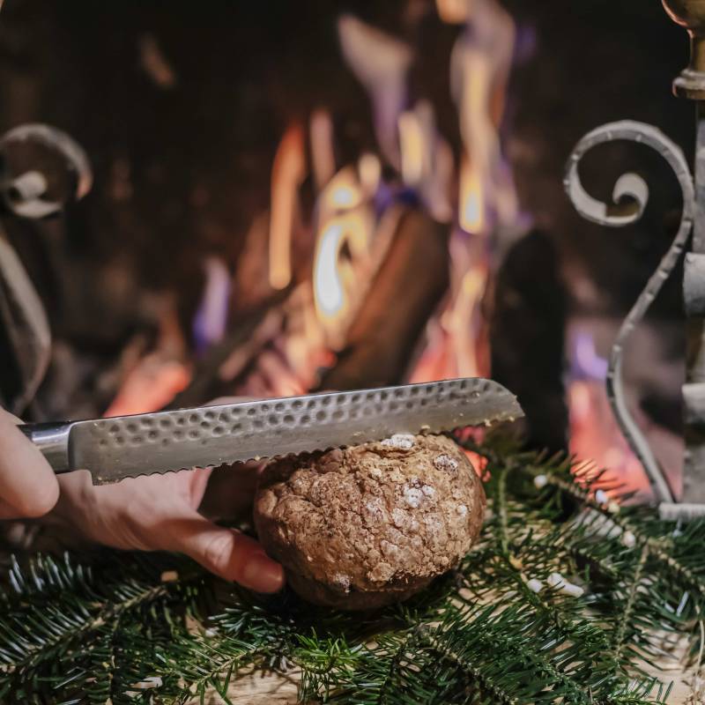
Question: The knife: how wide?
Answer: 2.8 centimetres

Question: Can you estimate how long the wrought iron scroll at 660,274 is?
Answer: 22.2 centimetres

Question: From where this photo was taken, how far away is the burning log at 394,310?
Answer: 92.1 centimetres

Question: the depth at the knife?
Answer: 64.5 centimetres

